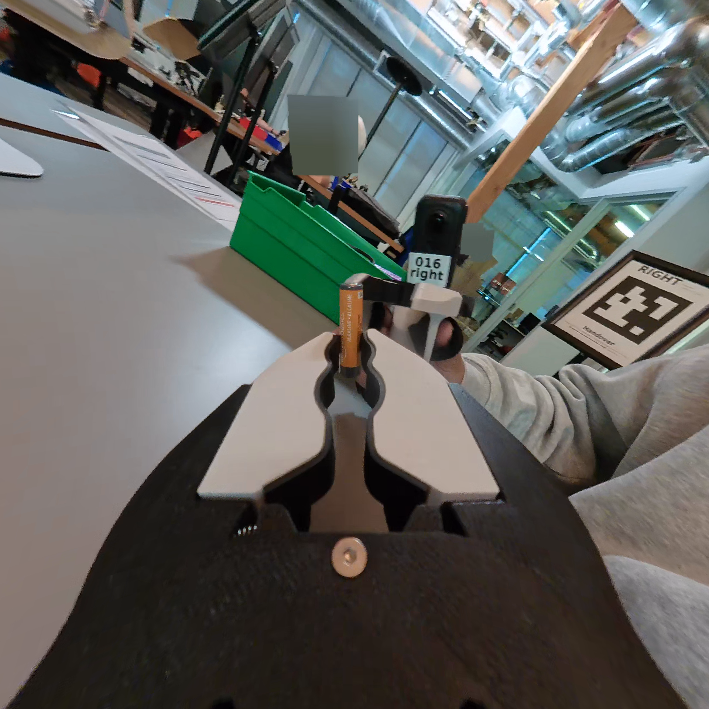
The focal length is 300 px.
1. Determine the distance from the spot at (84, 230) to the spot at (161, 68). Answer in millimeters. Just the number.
2757
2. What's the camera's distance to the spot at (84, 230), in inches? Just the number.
10.3
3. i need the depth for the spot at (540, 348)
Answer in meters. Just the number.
2.898
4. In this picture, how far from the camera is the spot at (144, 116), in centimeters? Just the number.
430.9
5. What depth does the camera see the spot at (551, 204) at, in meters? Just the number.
4.848
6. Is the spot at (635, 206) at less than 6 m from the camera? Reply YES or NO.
YES
